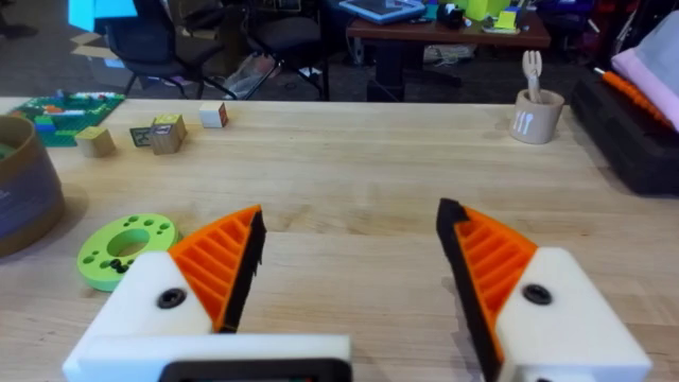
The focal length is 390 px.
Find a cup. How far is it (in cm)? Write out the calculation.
Position in the image: (530, 116)
Opposite edges: (526, 143), (543, 90)
Size in pixels = √((543 - 526)² + (143 - 90)²) = 56 px
Real size ≈ 7.9 cm
Depth = focal length × real size / size in pixels = 390 × 7.9 / 56 = 55.0 cm
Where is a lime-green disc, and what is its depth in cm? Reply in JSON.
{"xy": [125, 245], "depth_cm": 39.6}
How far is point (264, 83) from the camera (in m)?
2.88
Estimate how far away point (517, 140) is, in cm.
56.7
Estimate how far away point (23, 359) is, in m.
0.31
